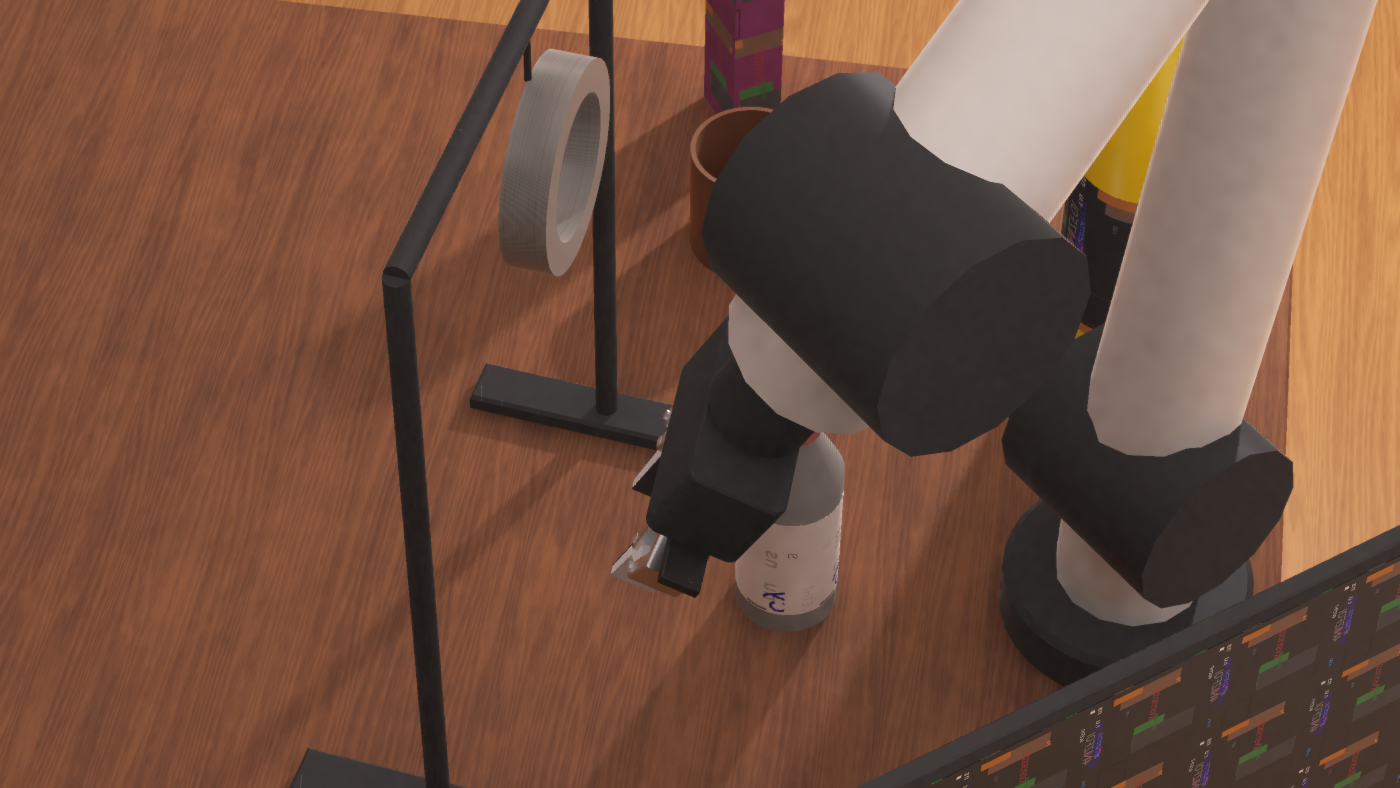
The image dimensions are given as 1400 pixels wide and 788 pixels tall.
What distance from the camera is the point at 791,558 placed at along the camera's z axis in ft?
5.780

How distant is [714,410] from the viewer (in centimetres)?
136.9

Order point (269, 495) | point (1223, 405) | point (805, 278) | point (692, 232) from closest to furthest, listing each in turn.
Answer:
point (805, 278)
point (1223, 405)
point (269, 495)
point (692, 232)

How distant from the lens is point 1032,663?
70.45 inches

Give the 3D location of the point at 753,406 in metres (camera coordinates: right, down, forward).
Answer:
(0.022, 0.005, 1.347)

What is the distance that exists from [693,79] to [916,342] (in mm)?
920

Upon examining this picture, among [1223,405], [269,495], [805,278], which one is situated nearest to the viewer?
[805,278]

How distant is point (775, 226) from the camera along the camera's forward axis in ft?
4.129

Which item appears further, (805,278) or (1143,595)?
(1143,595)

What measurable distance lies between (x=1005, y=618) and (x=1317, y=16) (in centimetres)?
45.1

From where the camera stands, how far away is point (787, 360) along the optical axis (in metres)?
1.293

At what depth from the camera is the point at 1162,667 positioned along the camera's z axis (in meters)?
1.264

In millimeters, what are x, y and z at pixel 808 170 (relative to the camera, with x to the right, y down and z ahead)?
(42, -86, 1255)

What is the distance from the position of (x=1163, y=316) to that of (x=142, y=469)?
62.1 cm

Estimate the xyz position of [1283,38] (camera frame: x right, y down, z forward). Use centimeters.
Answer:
(26.8, -16.3, 149.2)

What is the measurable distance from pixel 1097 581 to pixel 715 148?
0.408 m

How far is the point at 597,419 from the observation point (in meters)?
1.899

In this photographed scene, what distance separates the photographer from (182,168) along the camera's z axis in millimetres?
2056

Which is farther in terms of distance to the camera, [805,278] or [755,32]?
[755,32]

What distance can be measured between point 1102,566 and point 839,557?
0.171 meters

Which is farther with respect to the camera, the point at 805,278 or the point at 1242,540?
the point at 1242,540

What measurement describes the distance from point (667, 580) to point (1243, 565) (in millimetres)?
521

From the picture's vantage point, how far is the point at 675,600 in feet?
5.982
